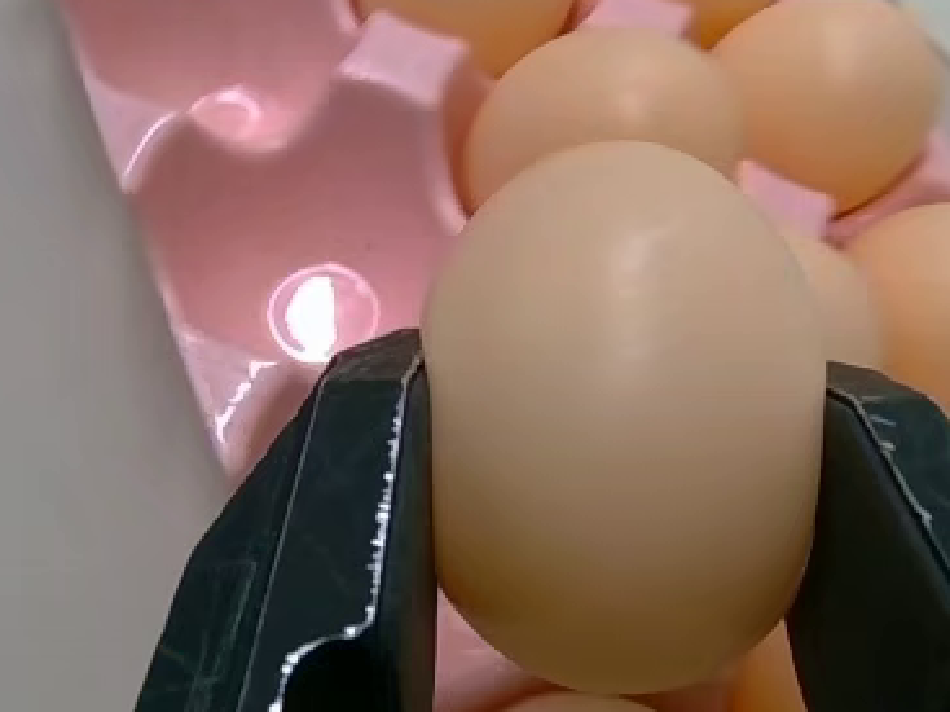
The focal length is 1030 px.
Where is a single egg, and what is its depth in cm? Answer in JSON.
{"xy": [619, 405], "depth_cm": 7.7}
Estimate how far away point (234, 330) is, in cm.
15.5
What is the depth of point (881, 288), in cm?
16.3
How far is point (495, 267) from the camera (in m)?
0.087
